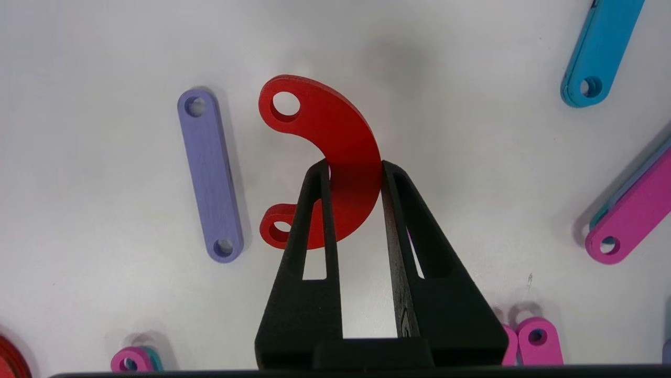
the purple bar seen at (209,176) real-world length:
0.09m
the purple bar seen at (209,176) span across:
0.02m
closer to viewer the purple bar seen at (209,176) vs the red crescent seen at (336,152):
the red crescent
